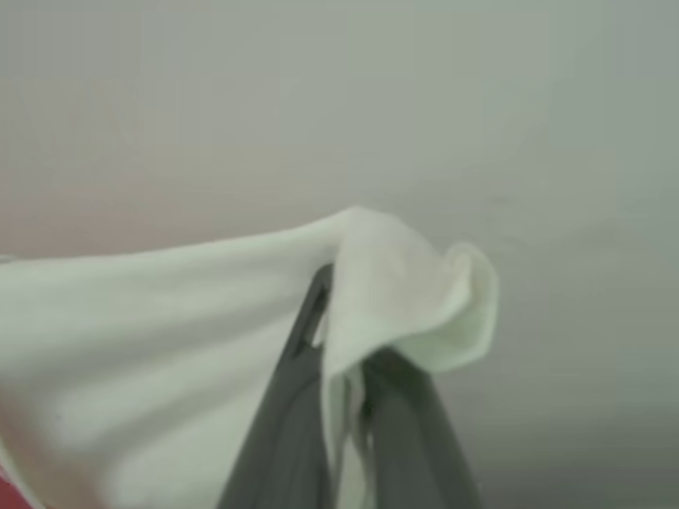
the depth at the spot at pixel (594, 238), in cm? approx. 27.9 cm
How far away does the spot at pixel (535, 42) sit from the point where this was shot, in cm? approx. 22.5 cm
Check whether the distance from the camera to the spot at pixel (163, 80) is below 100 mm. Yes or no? no
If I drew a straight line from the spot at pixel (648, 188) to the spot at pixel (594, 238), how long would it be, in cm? approx. 3.7 cm
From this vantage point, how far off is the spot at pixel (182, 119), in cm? approx. 24.6 cm
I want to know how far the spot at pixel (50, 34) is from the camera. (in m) approx. 0.225 m
